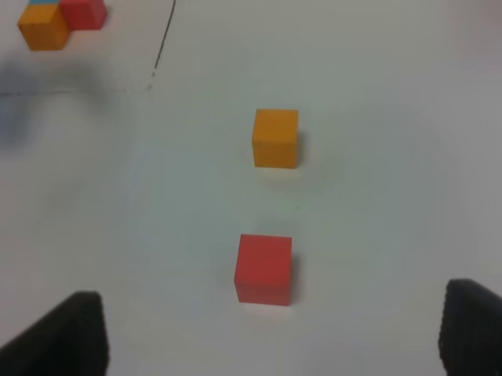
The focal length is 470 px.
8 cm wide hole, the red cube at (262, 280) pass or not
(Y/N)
Y
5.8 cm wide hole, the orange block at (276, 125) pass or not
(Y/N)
Y
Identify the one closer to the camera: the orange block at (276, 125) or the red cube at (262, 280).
The red cube
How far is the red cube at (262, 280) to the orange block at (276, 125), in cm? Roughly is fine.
16 cm
